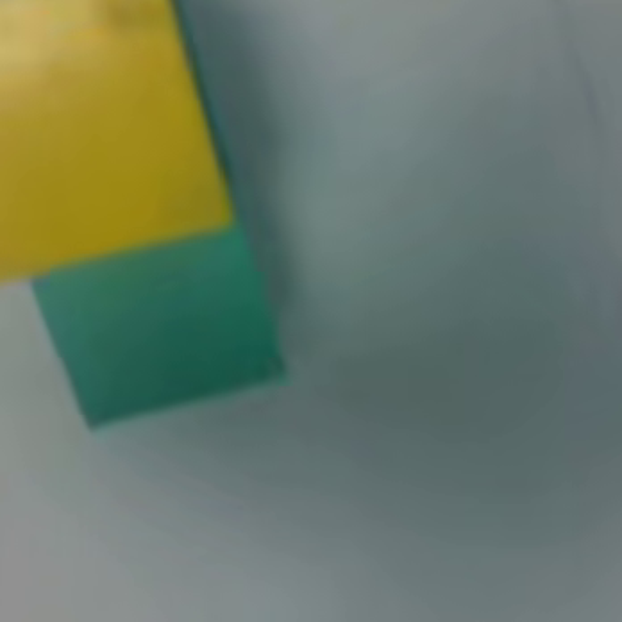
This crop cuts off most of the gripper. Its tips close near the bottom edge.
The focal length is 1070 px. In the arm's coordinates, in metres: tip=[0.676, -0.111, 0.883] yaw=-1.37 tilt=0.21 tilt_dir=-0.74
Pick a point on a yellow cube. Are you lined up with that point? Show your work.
Yellow cube: pixel (52, 115)
Where the gripper would land: (272, 369)
Offset right in the picture ≈ -0.036 m
Offset up in the picture ≈ 0.050 m
Picture right, in the arm's axes = (cos(yaw), sin(yaw)) = (cos(-1.37), sin(-1.37)) = (0.199, -0.980)
Picture up, in the arm's axes = (-sin(yaw), cos(yaw)) = (0.980, 0.199)
Move = offset right * picture right + offset up * picture up = -0.036 * (0.199, -0.980) + 0.050 * (0.980, 0.199) = (0.042, 0.045) m
Target = tip + move = (0.676, -0.111) + (0.042, 0.045) = (0.718, -0.066) m
Distance to move = sqrt(0.042^2 + 0.045^2) = 0.062 m
Lined up (within 0.02 m)? 0.062 >= 0.02, so no
